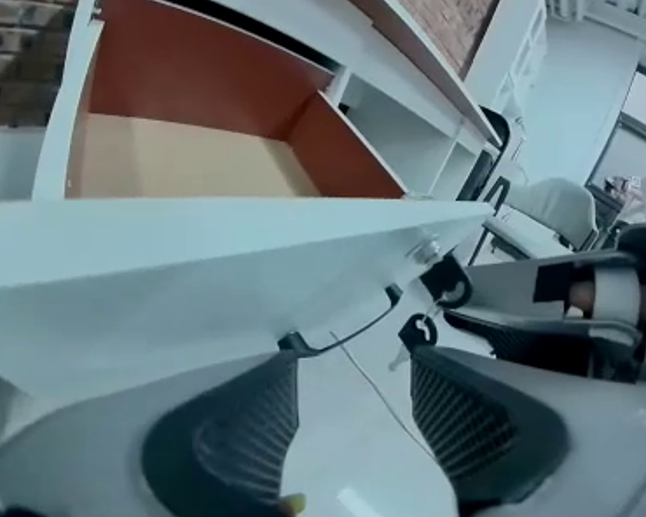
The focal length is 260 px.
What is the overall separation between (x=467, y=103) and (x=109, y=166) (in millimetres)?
661

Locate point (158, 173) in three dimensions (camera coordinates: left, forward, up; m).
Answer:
(0.163, 0.230, 0.077)

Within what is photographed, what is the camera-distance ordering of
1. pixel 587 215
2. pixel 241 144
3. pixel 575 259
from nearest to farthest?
pixel 575 259, pixel 241 144, pixel 587 215

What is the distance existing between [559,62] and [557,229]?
225.3 cm

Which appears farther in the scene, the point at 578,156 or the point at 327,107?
the point at 578,156

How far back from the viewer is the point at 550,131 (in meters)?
1.83

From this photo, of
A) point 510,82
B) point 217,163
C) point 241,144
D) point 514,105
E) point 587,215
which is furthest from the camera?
point 514,105

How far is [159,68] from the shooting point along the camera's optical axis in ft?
0.67

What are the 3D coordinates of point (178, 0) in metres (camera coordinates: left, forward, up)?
(0.141, 0.159, 0.227)

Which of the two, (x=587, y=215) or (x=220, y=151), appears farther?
(x=587, y=215)

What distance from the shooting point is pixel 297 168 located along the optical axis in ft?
1.19

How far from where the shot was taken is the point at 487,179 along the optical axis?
1.30 meters

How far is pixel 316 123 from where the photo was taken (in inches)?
13.24

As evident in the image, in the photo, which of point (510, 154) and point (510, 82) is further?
point (510, 154)

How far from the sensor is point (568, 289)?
86 millimetres

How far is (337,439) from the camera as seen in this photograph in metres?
0.53

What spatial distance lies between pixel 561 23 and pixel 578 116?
1.07m

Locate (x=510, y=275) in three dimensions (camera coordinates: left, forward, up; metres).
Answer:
(-0.090, 0.111, -0.011)

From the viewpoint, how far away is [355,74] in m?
0.33

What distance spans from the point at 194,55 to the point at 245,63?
0.192ft

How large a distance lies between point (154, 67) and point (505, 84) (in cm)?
186.8

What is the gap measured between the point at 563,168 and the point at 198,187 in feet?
9.81

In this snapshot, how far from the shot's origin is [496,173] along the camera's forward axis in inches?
51.32
